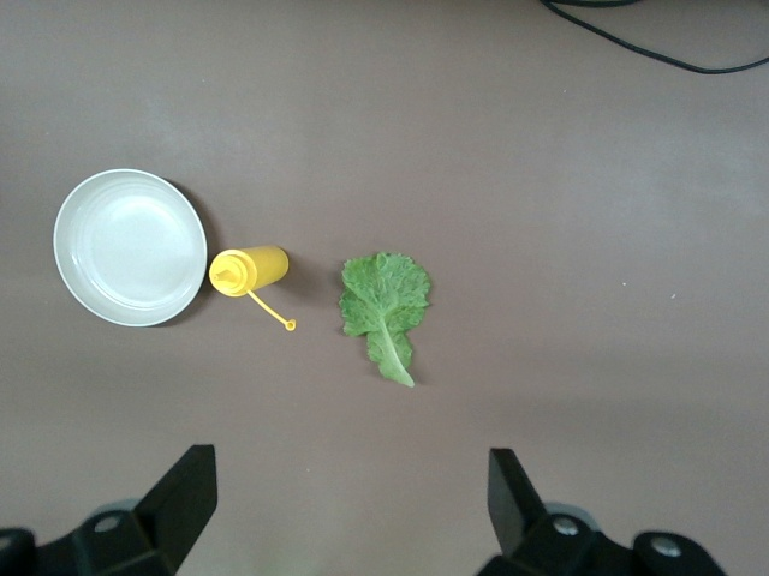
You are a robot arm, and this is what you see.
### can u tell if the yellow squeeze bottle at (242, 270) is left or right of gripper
Left

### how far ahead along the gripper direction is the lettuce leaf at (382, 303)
42.6 cm

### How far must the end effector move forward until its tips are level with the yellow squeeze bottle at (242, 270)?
31.1 cm

